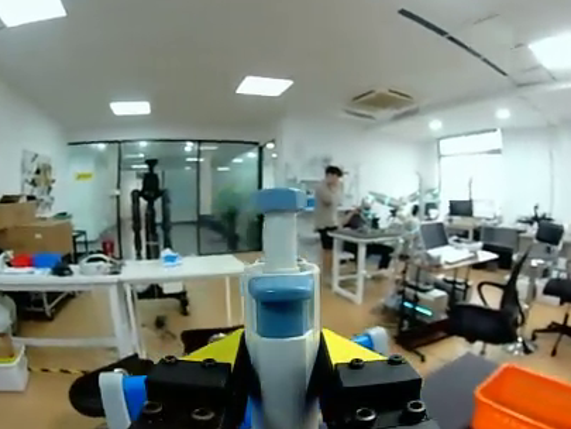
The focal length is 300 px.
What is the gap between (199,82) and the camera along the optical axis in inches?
135.20

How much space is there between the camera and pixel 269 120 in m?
5.382

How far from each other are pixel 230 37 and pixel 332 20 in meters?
0.927

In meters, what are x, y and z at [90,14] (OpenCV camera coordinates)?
(-1.526, -1.595, 1.594)

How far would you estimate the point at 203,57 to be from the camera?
8.977ft

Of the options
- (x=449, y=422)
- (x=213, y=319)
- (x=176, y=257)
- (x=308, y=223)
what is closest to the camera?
(x=449, y=422)

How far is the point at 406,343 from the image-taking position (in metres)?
2.133

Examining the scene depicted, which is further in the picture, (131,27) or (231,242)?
(231,242)

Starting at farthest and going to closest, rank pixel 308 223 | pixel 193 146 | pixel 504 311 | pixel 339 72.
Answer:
pixel 193 146
pixel 308 223
pixel 339 72
pixel 504 311

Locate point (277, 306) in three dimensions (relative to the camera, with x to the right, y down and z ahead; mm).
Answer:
(-3, 28, 89)

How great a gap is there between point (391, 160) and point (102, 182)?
18.514 feet

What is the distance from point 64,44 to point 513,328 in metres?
3.995

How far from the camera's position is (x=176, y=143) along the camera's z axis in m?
5.509

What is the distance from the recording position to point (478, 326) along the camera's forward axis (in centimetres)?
125.9

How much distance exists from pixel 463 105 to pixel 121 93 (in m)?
4.771

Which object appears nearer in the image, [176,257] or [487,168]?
[176,257]

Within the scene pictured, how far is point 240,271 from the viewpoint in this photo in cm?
173.6

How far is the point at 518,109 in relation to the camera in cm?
320.1

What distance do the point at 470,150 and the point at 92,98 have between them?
6.703 meters

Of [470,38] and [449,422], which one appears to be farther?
[470,38]

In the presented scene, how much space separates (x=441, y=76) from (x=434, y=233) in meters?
2.059

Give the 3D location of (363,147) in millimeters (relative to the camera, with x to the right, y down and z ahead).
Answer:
(1424, -1232, 5294)

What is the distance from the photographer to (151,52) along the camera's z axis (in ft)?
8.113
